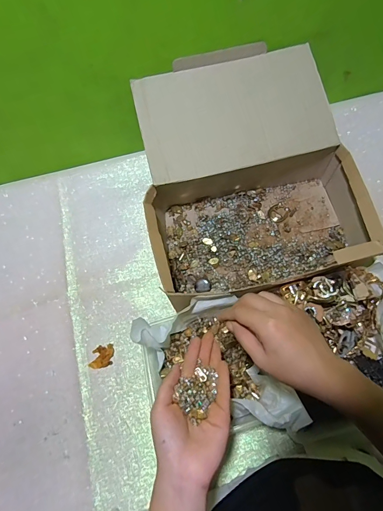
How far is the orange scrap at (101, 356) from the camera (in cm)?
51.2
